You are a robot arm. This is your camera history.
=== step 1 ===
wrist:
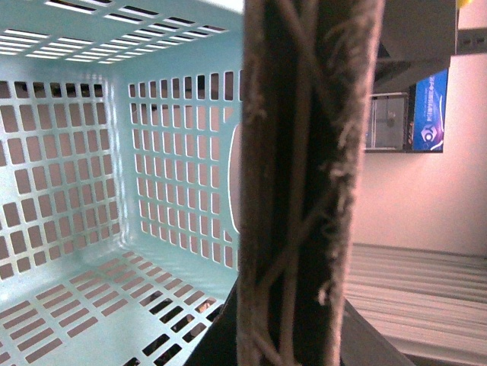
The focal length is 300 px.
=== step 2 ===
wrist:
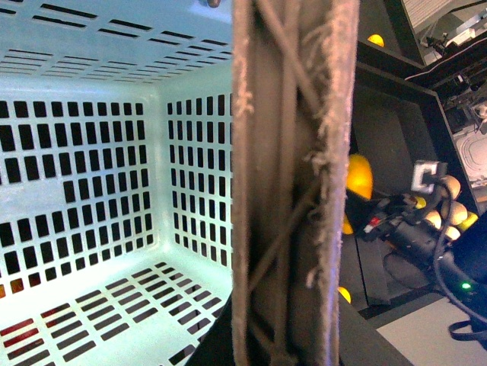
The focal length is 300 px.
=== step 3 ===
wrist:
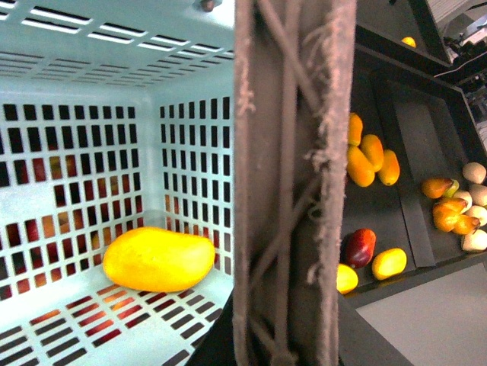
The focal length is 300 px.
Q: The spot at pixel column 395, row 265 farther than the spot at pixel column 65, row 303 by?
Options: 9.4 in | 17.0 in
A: 17.0 in
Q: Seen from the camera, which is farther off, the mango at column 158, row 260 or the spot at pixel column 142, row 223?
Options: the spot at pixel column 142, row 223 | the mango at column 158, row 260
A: the spot at pixel column 142, row 223
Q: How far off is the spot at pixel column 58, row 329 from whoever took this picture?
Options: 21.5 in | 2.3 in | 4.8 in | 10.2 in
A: 10.2 in
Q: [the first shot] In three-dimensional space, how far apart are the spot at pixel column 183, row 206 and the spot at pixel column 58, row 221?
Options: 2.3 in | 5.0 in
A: 5.0 in
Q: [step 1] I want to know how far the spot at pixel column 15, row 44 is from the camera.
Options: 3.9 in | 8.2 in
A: 8.2 in
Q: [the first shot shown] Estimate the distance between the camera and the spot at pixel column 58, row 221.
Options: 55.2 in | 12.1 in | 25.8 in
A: 12.1 in
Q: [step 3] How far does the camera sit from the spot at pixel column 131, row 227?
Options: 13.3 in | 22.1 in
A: 13.3 in
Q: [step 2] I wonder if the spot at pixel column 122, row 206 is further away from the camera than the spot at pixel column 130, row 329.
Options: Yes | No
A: Yes
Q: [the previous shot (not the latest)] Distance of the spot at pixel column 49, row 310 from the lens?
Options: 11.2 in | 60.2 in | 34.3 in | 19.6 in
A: 11.2 in
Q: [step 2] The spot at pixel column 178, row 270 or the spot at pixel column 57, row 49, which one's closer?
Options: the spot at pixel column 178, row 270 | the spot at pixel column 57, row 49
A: the spot at pixel column 57, row 49
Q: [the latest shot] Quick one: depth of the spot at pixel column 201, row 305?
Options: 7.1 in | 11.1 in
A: 11.1 in
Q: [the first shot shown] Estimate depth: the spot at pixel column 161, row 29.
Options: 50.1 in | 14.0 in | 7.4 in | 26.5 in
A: 7.4 in
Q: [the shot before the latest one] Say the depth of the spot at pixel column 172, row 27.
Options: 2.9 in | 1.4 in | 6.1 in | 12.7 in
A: 6.1 in
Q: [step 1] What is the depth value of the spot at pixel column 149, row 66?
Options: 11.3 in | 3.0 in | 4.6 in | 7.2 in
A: 11.3 in
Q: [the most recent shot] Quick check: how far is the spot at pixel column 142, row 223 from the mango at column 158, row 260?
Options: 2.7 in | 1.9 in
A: 2.7 in
